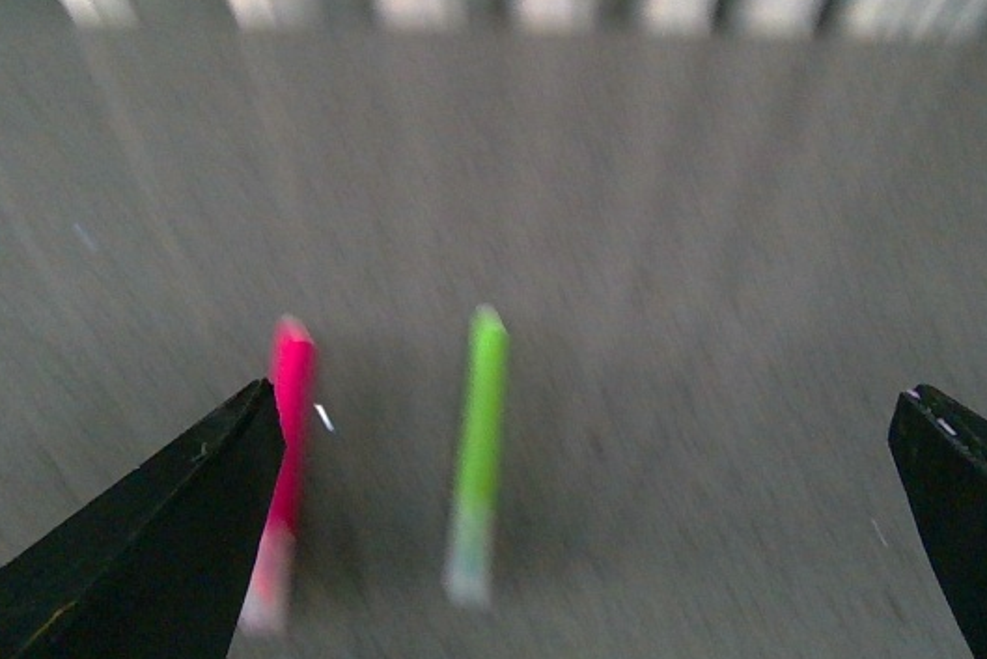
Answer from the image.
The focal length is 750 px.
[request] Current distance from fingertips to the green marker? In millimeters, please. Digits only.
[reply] 247
